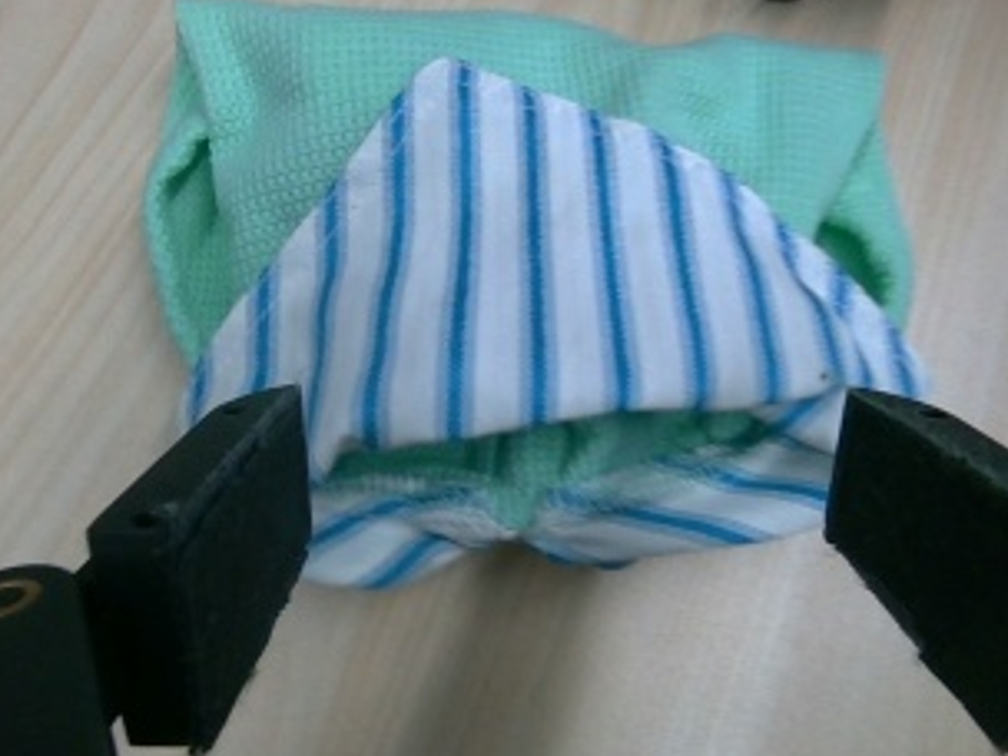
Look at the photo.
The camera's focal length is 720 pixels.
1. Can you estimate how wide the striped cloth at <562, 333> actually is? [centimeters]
10.3
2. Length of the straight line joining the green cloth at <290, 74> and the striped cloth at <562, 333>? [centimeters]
8.5
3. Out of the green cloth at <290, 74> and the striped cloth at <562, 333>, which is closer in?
striped cloth
